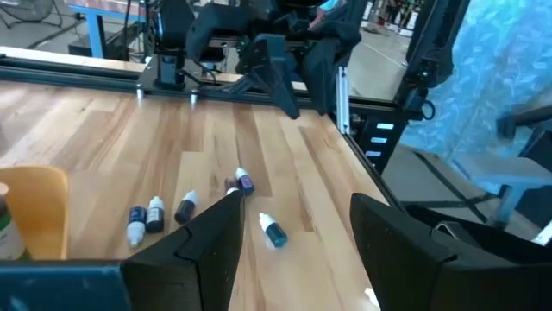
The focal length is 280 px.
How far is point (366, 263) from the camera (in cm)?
9.4
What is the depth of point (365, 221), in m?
0.093
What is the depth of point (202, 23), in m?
0.236
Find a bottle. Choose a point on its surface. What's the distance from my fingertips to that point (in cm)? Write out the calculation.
Where the fingertips would meet: at (303, 206), depth ≈ 11.0 cm
Bottle: at (186, 206), depth ≈ 33.4 cm
Forward = object depth - fingertip depth = 33.4 - 11.0 = 22.4 cm
Right of the fingertips ≈ -11.9 cm
Down from the fingertips ≈ 4.0 cm
Total distance = √(forward² + right² + down²) = √(22.4² + (-11.9)² + 4.0²) = 25.7 cm
